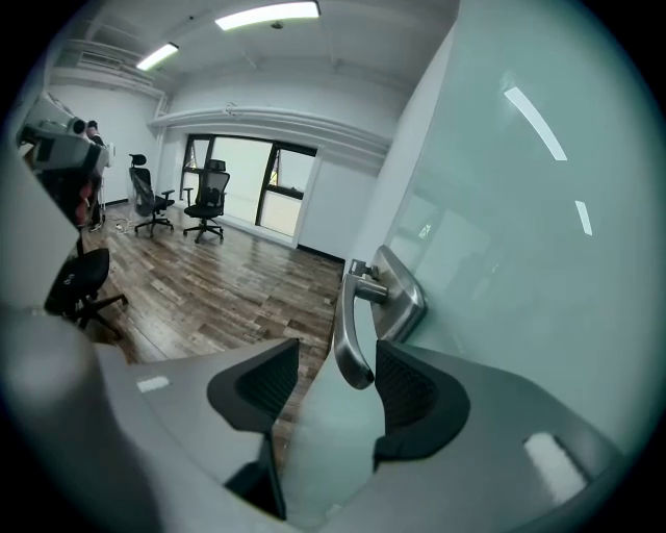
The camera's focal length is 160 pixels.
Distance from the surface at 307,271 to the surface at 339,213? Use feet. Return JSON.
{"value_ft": 3.4}

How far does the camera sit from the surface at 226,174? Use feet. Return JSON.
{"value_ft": 6.2}

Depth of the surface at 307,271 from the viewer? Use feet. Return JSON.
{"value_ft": 7.0}

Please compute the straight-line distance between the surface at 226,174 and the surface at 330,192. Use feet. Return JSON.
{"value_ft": 5.3}

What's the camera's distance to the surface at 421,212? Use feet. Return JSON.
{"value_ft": 0.7}

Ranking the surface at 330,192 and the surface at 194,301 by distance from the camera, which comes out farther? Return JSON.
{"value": "surface at 330,192"}

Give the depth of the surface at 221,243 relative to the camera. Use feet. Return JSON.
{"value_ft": 6.5}

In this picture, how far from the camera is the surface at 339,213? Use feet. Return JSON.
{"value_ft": 7.9}

